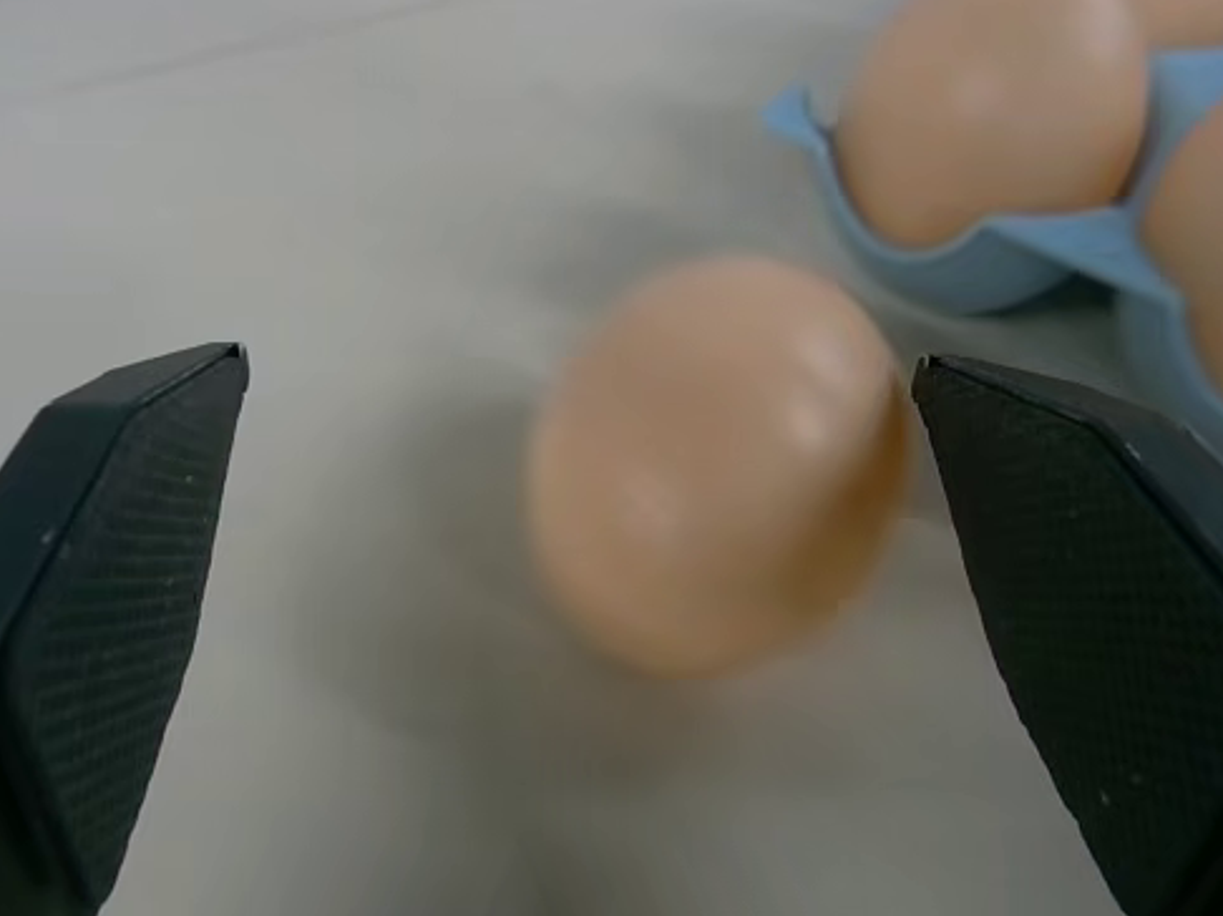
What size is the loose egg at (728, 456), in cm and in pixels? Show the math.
Physical span ≈ 4.4 cm
Edge pixels: (569, 616), (868, 317)
Span in pixels = √((868 − 569)² + (616 − 317)²) = 423 px
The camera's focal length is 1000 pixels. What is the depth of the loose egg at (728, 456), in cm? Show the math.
Depth = focal length × physical span / span in pixels = 1000 × 4.4 / 423 = 10.4 cm
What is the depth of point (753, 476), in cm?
9.5
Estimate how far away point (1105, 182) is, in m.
0.125
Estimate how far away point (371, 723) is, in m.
0.107
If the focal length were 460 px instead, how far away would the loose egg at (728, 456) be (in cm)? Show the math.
Depth = focal length × physical span / span in pixels = 460 × 4.4 / 423 = 4.8 cm
